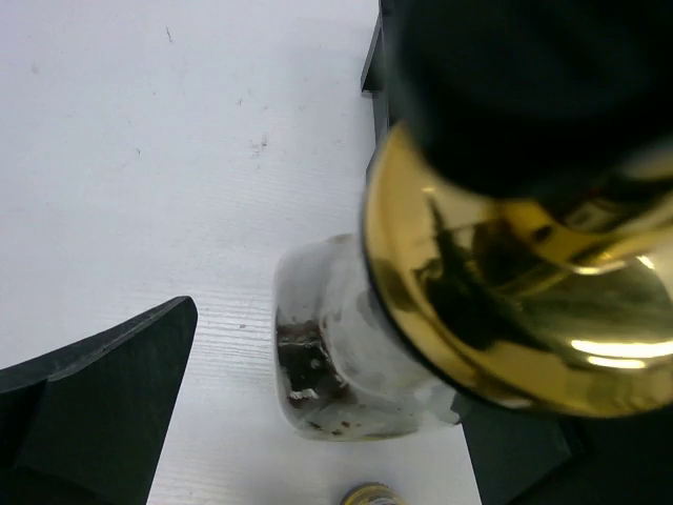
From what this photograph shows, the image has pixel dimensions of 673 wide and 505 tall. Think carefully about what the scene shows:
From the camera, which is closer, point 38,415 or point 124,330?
point 38,415

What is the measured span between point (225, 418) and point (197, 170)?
0.180 metres

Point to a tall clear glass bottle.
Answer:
(342, 358)

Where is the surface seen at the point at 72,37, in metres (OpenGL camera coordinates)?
(-0.217, 0.184, -0.338)

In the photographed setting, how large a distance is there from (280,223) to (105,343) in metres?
0.215

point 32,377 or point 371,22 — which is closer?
point 32,377

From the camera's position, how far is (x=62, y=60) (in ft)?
1.081

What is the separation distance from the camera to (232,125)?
330 mm

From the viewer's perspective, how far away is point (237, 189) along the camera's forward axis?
31.2cm

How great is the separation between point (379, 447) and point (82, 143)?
1.008 feet

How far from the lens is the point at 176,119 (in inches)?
12.80

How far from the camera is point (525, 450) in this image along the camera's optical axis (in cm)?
8.6

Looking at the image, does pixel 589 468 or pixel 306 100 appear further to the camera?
pixel 306 100

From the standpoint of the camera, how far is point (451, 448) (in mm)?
271

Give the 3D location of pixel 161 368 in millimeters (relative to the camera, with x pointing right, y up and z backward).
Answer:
(-51, -33, -123)

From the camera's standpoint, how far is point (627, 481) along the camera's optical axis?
6.0 centimetres

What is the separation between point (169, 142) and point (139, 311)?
13.3cm

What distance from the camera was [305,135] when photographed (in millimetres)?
335
